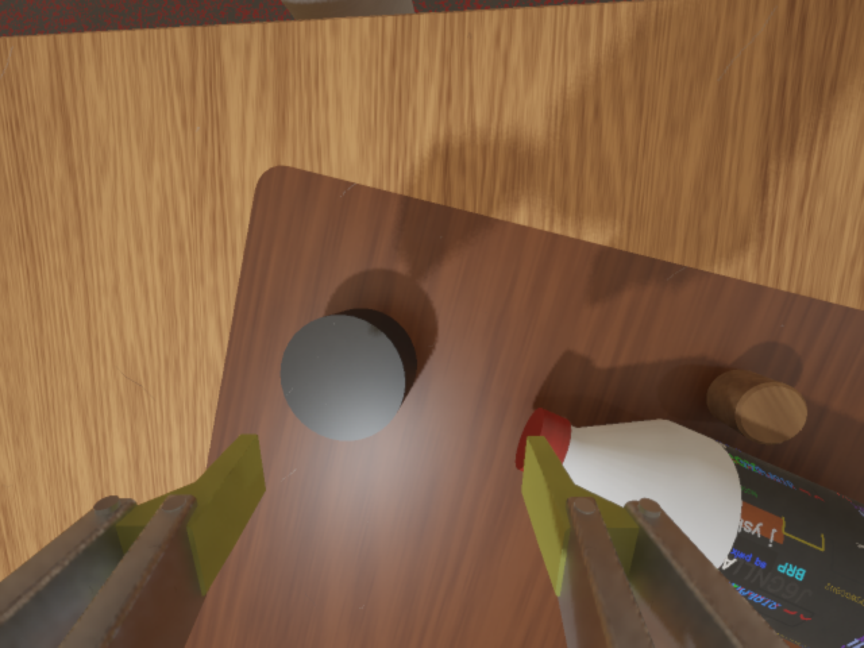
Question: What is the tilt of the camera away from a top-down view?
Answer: 11 degrees

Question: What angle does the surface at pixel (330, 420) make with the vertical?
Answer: 90 degrees

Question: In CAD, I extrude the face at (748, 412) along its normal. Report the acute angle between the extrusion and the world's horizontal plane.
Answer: 89 degrees

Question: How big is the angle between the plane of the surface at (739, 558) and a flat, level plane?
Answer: 4 degrees

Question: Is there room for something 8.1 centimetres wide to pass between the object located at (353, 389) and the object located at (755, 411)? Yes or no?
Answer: Yes

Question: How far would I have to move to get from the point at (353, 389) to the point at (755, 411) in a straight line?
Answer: 18.3 centimetres

